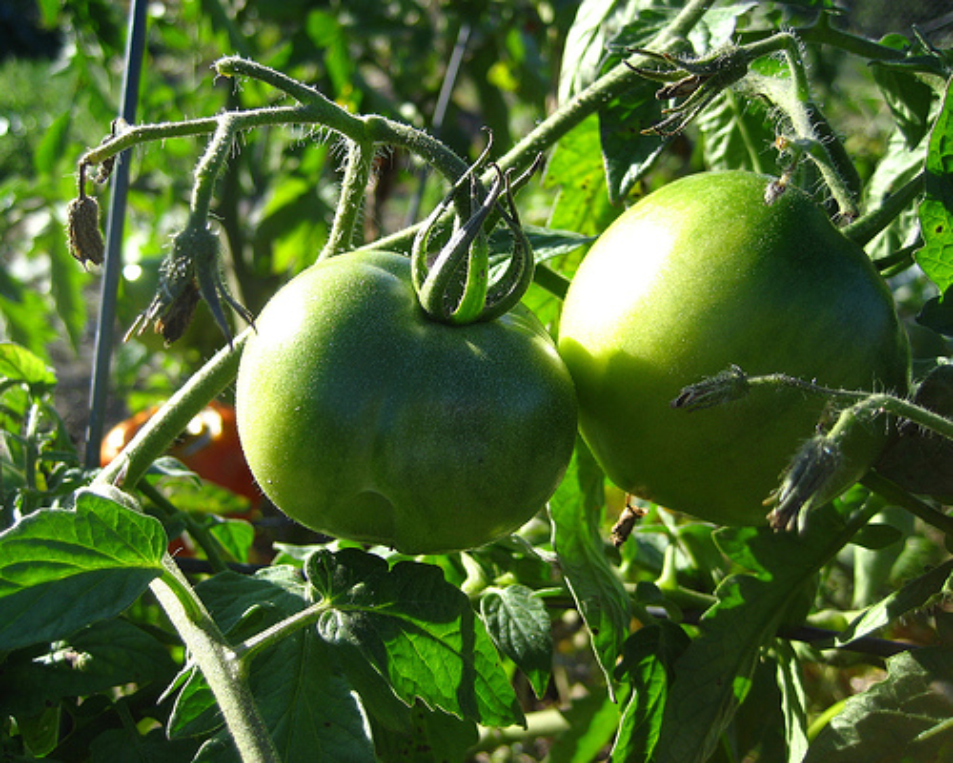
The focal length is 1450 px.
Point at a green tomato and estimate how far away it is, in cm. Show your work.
Position in the image: (715, 321)
Endpoints: (616, 481), (822, 214)
Size in the image = sqrt((822 - 616)^2 + (481 - 214)^2) = 337 px
Actual size ≈ 6.8 cm
Distance = focal length * actual size / size in the image = 1450 * 6.8 / 337 = 29.3 cm
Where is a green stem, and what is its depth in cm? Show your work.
Position in the image: (174, 416)
Endpoints: (111, 481), (250, 329)
Size in the image = sqrt((250 - 111)^2 + (481 - 329)^2) = 206 px
Actual size ≈ 4.7 cm
Distance = focal length * actual size / size in the image = 1450 * 4.7 / 206 = 33.1 cm
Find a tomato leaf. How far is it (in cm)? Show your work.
Position in the image: (589, 559)
Endpoints: (576, 445), (612, 691)
Size in the image = sqrt((612 - 576)^2 + (691 - 445)^2) = 249 px
Actual size ≈ 5.7 cm
Distance = focal length * actual size / size in the image = 1450 * 5.7 / 249 = 33.2 cm
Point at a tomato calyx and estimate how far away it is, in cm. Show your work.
Position in the image: (471, 256)
Endpoints: (452, 323), (488, 145)
Size in the image = sqrt((488 - 452)^2 + (323 - 145)^2) = 182 px
Actual size ≈ 3.5 cm
Distance = focal length * actual size / size in the image = 1450 * 3.5 / 182 = 27.9 cm
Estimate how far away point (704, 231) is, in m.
0.293
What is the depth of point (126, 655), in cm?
32.6
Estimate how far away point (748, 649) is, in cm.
34.2
